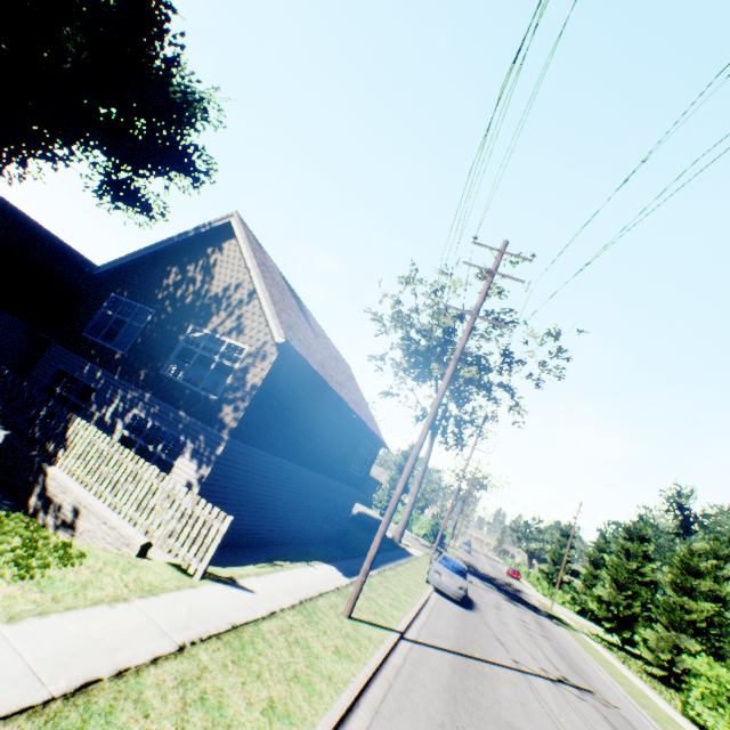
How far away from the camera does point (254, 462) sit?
1276 centimetres

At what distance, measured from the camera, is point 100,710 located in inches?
140

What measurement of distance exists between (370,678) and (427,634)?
5101 mm

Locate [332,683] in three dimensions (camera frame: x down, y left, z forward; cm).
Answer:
(515, 52, 589)

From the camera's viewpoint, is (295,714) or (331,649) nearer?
(295,714)

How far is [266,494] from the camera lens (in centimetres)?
1408

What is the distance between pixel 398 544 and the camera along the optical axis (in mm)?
28859

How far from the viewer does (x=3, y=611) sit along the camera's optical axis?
14.0 ft

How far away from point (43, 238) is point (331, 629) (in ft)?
92.2

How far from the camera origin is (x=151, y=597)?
19.0ft

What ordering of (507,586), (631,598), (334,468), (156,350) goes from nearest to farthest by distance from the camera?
(156,350) → (334,468) → (631,598) → (507,586)

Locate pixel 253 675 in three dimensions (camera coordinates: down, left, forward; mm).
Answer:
(4381, 1567, 5145)

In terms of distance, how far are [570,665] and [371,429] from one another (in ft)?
46.3

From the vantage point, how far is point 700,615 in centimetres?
2538

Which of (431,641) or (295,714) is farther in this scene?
(431,641)

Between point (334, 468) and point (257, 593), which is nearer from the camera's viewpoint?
point (257, 593)

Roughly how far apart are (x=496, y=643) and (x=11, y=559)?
15401 millimetres

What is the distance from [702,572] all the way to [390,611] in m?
29.3

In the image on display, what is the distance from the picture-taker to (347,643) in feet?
24.7

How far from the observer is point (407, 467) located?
9.93 m

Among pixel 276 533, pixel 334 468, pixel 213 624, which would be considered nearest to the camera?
pixel 213 624

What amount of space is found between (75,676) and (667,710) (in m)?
25.2

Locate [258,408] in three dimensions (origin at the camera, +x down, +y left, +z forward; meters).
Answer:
(1.44, 3.50, 11.98)
